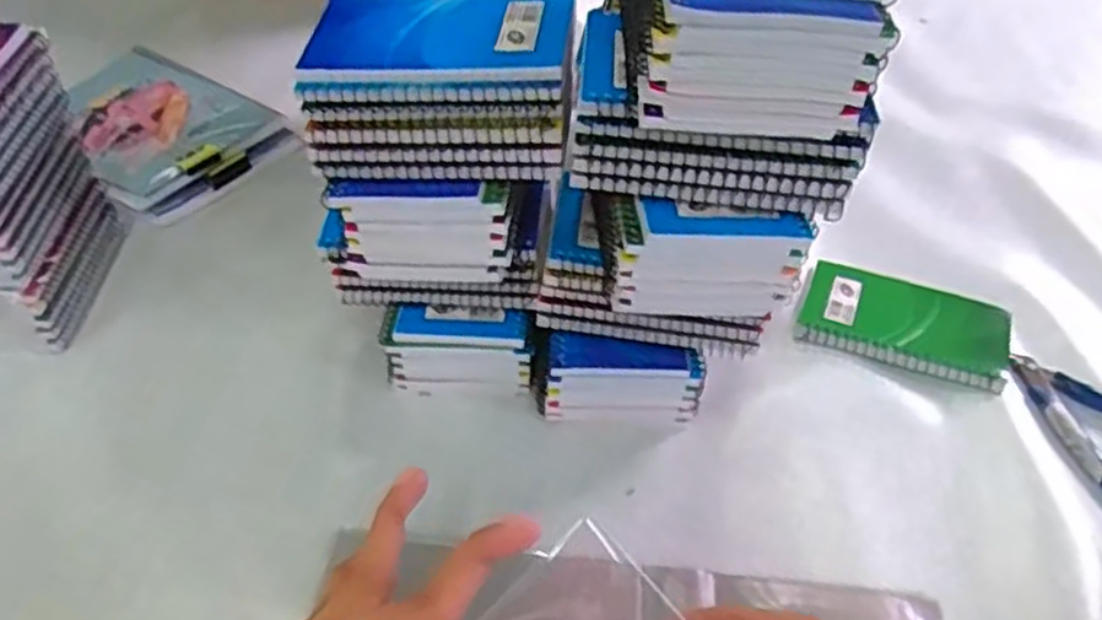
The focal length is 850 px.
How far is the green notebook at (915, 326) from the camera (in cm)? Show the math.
Endpoints: (800, 296), (1009, 353)
Real size ≈ 14.6 cm
Size in pixels = √((1009 - 800)² + (353 - 296)²) = 217 px
Distance from the camera = focal length · real size / size in pixels = 850 · 14.6 / 217 = 57.2 cm
